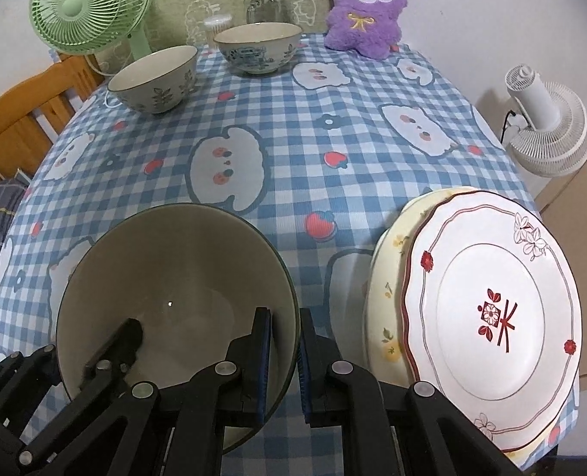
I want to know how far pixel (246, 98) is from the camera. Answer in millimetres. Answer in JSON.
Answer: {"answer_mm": 300}
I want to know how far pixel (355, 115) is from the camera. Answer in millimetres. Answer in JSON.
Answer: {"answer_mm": 275}
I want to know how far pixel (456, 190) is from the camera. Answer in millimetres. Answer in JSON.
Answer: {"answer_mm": 174}
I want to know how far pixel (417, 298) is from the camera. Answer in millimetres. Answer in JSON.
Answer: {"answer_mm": 125}
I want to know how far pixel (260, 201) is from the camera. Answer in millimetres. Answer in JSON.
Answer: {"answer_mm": 217}
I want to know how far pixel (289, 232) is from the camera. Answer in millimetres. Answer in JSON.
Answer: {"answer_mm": 201}
